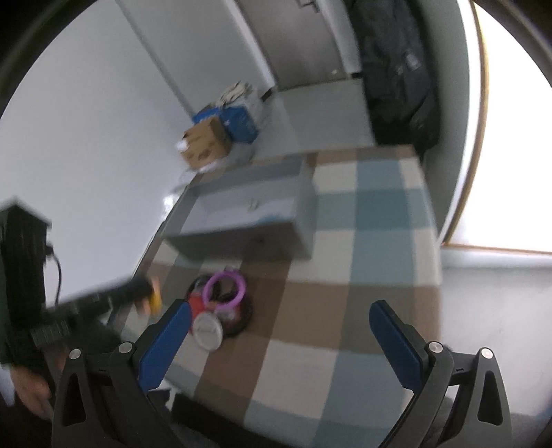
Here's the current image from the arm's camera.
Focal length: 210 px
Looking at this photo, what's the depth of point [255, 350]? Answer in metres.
0.179 metres
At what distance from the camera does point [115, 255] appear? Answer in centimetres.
84.1 centimetres
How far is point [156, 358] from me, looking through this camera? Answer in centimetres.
6.4 centimetres
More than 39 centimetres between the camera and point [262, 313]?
no
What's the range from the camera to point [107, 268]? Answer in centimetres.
79.9 centimetres
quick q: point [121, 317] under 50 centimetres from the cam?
yes
